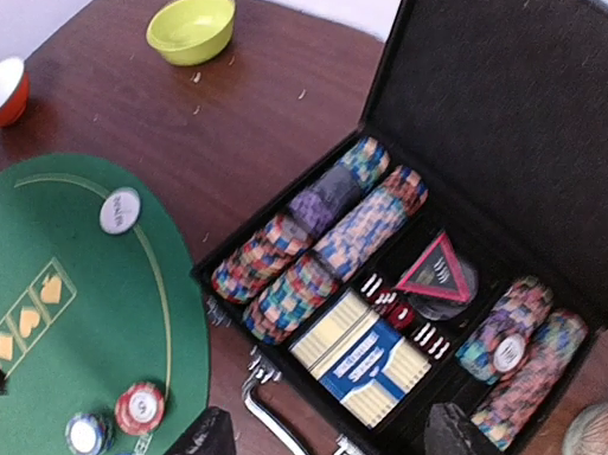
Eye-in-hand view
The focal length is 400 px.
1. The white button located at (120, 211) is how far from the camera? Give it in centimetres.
Looks like 39.1 cm.
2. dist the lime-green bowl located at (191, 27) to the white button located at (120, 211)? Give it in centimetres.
The distance is about 27.1 cm.
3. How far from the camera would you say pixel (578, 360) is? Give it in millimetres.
263 mm or so.
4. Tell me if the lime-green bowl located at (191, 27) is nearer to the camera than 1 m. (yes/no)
yes
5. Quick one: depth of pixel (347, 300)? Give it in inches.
The camera is 12.4 in from pixel (347, 300).
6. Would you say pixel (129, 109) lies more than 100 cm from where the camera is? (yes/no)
no
